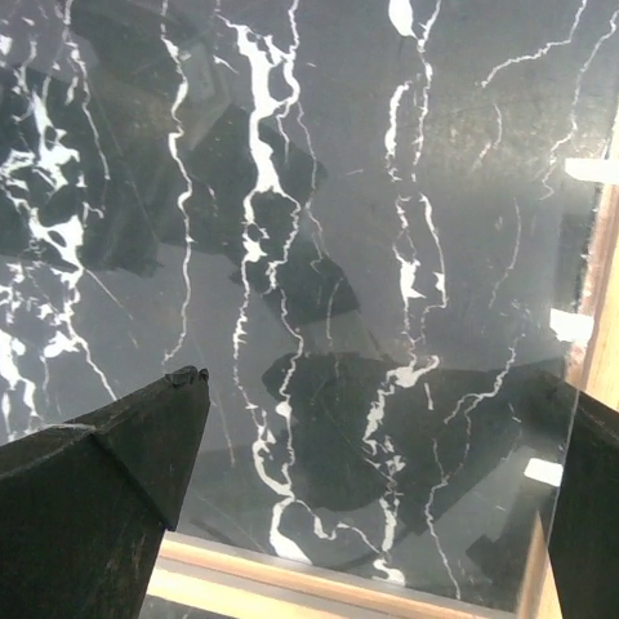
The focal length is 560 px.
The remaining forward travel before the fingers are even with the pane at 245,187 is ten centimetres.
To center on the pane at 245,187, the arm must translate left.
